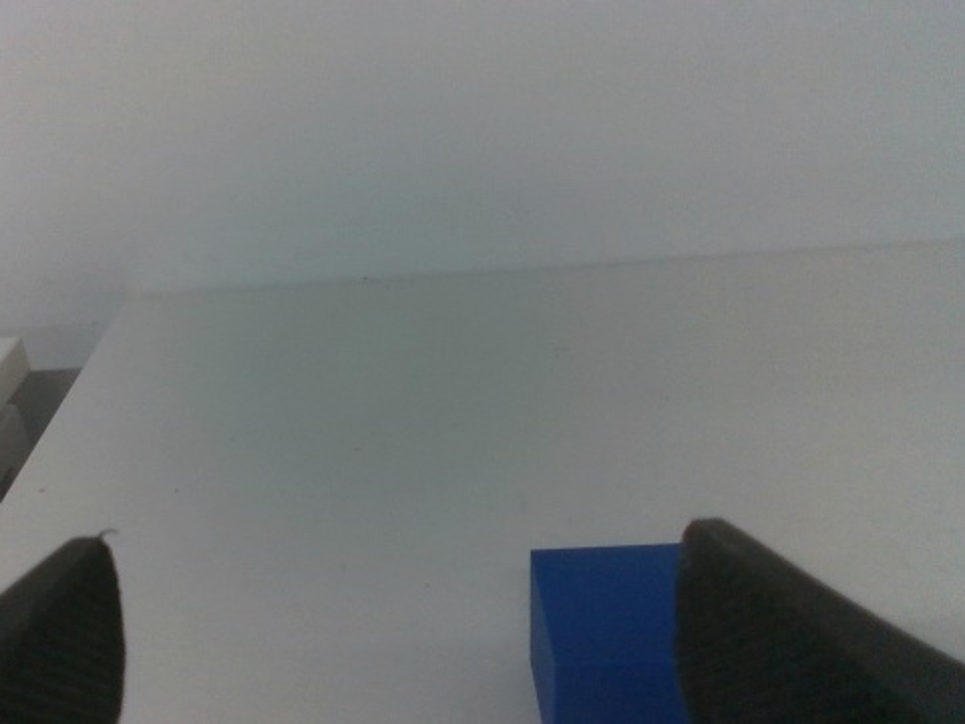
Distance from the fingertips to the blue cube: 17.6 centimetres.
